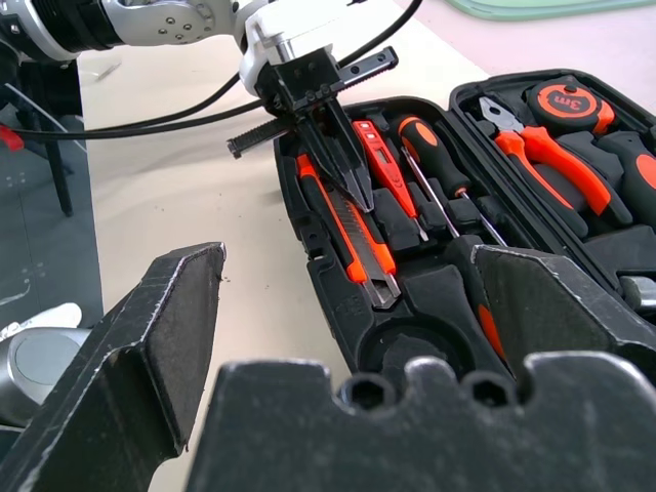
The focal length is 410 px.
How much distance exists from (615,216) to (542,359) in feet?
0.847

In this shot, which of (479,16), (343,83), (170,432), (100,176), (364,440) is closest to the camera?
(364,440)

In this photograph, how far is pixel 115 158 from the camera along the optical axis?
1.103 feet

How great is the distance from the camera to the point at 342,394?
5.2 cm

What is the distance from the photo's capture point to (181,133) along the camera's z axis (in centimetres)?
35.6

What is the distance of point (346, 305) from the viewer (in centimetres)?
22.0

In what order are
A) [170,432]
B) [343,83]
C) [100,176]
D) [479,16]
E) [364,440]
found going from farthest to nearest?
[479,16], [100,176], [343,83], [170,432], [364,440]

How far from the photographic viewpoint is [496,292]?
0.093 meters

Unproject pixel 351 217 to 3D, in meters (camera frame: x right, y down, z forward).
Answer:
(0.016, -0.017, 0.260)

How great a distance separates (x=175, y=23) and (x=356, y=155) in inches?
6.32

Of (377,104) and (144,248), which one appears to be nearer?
(144,248)

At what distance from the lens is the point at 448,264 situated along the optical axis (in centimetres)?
23.7

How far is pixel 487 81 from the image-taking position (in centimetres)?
34.7

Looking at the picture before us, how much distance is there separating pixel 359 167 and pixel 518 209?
0.343 feet

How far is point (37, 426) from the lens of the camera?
5.1 cm

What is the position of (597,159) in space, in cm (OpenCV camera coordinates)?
(19.3, -6.0, 28.6)

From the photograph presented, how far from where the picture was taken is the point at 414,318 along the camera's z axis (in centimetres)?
22.0

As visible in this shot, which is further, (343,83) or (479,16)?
(479,16)

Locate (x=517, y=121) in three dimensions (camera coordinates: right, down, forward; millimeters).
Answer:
(150, -96, 317)

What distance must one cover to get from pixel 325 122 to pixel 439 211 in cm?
9.9

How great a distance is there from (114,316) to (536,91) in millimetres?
371

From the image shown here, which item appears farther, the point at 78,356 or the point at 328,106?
the point at 328,106

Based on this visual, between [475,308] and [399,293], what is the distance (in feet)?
0.135
